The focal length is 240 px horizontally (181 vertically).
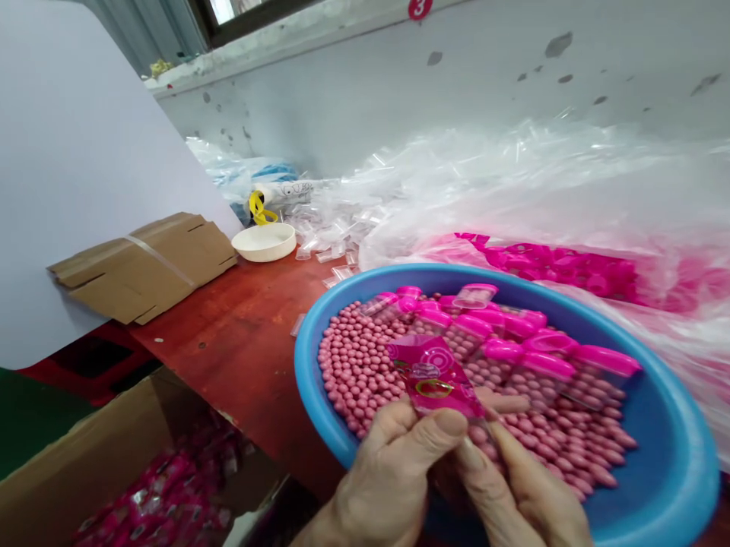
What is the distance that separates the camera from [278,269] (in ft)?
1.812

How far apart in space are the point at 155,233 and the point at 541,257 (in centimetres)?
68.3

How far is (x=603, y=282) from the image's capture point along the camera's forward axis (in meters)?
0.438

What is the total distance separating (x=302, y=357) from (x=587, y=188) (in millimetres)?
406

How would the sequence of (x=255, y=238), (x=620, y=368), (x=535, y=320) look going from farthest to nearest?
(x=255, y=238), (x=535, y=320), (x=620, y=368)

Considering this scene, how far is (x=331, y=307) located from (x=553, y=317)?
0.257 meters

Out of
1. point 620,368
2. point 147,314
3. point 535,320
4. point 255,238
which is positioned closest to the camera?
point 620,368

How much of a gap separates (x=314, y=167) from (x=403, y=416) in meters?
0.999

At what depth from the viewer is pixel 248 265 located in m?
0.572

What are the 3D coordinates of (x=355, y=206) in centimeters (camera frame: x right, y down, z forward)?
(-2.7, -22.0, 59.9)

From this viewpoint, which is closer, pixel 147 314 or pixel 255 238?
pixel 147 314

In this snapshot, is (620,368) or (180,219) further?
(180,219)

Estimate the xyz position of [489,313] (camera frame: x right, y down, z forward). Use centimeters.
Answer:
(14.2, 6.3, 32.6)

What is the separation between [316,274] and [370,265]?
143 mm

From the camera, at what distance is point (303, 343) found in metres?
0.272

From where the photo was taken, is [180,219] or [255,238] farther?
[255,238]

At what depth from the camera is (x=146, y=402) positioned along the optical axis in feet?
1.391

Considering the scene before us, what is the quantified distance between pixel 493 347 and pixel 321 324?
0.631 feet

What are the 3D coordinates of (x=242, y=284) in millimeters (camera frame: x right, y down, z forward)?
(-285, 34, 511)

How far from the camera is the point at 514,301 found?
13.82 inches

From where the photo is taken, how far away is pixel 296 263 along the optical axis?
569mm

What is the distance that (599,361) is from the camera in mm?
285

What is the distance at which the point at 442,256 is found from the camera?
0.413 m
